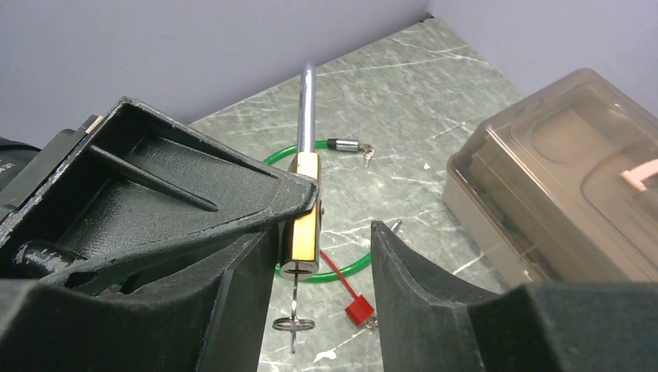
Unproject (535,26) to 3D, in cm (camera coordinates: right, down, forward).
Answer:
(36.2, -28.5, 60.2)

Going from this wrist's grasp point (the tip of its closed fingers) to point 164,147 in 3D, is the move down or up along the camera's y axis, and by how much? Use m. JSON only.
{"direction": "up", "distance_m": 0.034}

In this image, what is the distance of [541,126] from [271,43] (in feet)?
1.689

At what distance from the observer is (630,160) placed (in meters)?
0.372

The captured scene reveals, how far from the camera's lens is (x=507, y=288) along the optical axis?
0.517m

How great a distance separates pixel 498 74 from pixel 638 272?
503 millimetres

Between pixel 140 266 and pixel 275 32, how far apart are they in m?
0.640

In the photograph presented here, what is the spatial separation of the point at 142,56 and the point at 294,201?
0.584 metres

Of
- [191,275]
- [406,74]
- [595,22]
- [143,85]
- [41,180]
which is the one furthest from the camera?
[406,74]

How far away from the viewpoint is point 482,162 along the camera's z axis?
1.486 feet

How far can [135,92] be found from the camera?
613 mm

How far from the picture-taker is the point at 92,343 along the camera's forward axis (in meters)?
0.042

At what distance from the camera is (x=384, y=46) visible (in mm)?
765

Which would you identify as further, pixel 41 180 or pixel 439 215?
pixel 439 215

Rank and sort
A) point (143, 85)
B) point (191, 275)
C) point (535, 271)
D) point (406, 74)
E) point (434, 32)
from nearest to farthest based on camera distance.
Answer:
point (191, 275) < point (535, 271) < point (143, 85) < point (406, 74) < point (434, 32)

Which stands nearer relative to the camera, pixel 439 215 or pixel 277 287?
pixel 277 287

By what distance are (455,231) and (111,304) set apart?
0.572 m

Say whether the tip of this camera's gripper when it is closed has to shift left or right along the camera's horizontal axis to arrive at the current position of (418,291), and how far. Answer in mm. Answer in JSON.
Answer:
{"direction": "right", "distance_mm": 23}

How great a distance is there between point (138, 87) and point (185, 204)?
59.5cm

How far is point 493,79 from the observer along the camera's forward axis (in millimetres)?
708

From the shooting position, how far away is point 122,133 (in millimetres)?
128

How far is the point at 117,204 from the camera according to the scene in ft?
0.409

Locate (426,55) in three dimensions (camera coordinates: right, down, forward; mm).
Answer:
(203, -288, 747)

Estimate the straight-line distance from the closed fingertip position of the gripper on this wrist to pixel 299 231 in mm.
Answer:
22

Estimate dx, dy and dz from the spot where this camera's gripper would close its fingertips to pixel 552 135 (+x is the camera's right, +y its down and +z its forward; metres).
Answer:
(0.263, -0.077, 0.246)

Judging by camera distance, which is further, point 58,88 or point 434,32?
point 434,32

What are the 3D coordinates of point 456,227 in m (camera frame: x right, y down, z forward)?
(0.204, 0.072, 0.565)
